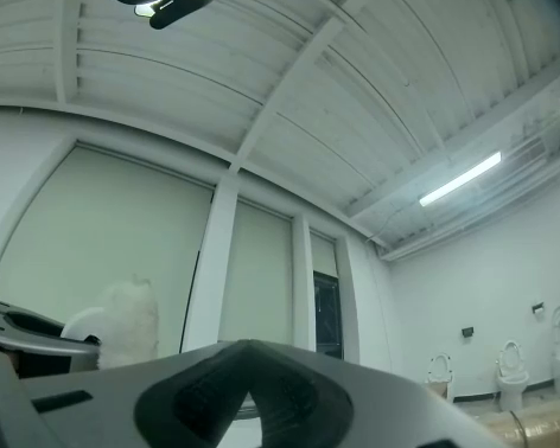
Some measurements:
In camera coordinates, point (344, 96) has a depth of 141 cm.
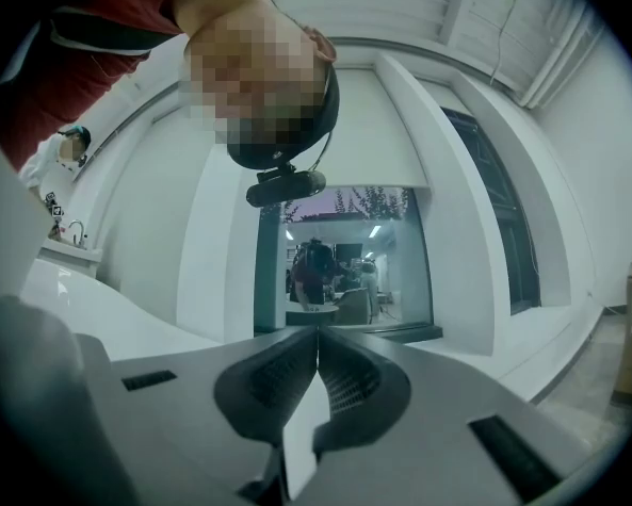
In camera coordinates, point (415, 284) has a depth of 81 cm.
